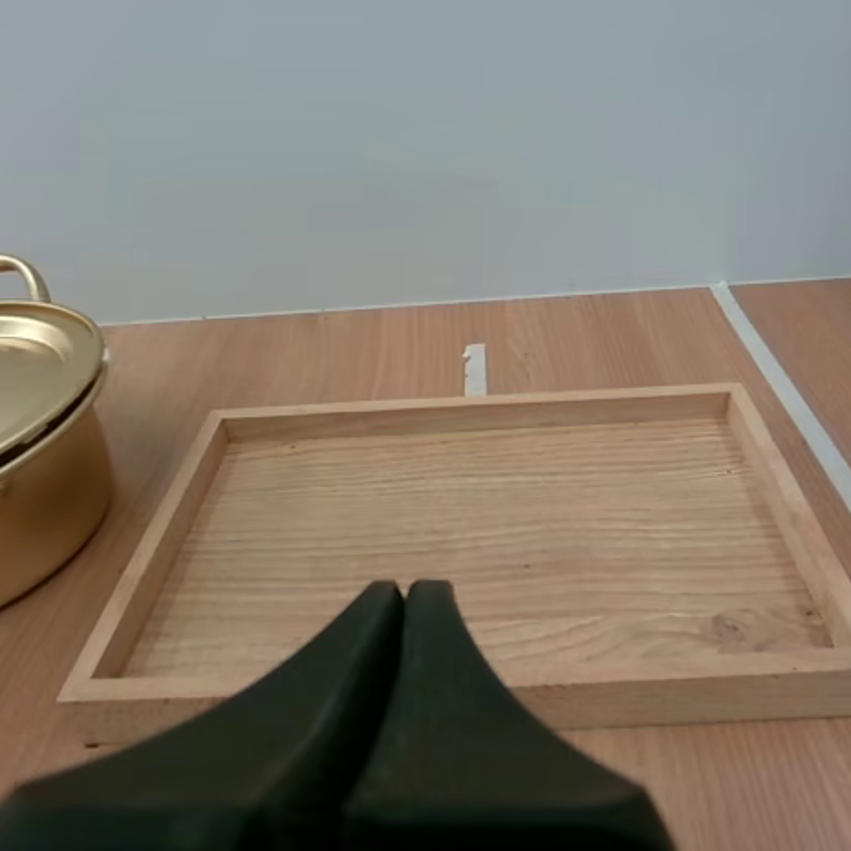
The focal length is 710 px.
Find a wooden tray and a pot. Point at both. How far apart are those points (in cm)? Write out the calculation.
Wooden tray: pixel (626, 540), depth ≈ 28.2 cm
Pot: pixel (4, 480), depth ≈ 25.3 cm
Offset across the image ≈ 23.1 cm
Depth offset = 28.2 - 25.3 = 2.9 cm
Distance = √(offset across the image² + depth offset²) = √(23.1² + 2.9²) = 23.3 cm
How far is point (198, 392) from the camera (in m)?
0.41
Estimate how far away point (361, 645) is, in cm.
8.5
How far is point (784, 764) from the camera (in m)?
0.21
